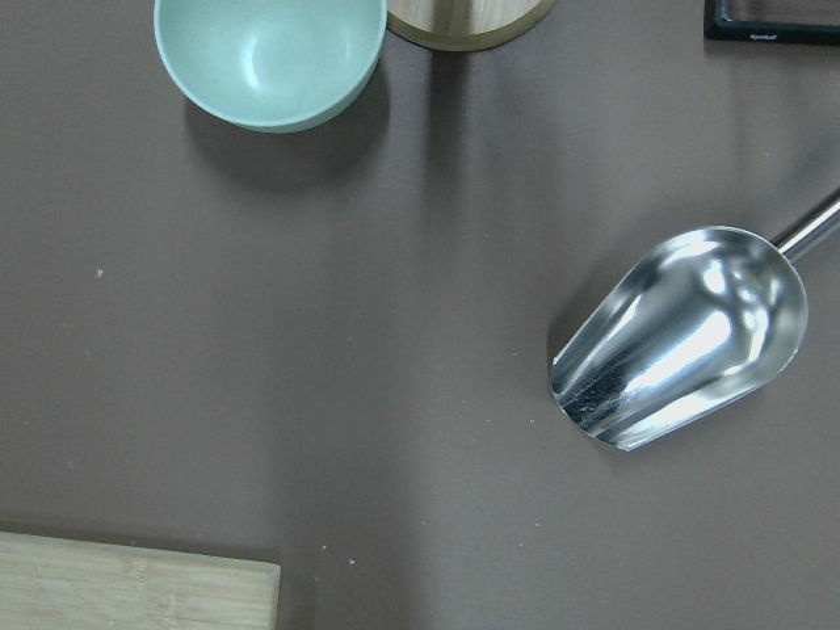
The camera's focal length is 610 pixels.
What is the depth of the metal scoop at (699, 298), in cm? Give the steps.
Actual span ~ 9.8 cm
Opposite edges: (669, 239), (746, 392)
Span in pixels = sqrt((746 - 669)**2 + (392 - 239)**2) = 171 px
Distance = focal length * actual span / span in pixels = 610 * 9.8 / 171 = 35.0 cm
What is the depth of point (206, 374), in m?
0.393
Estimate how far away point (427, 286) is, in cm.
39.0
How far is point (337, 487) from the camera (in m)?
0.385
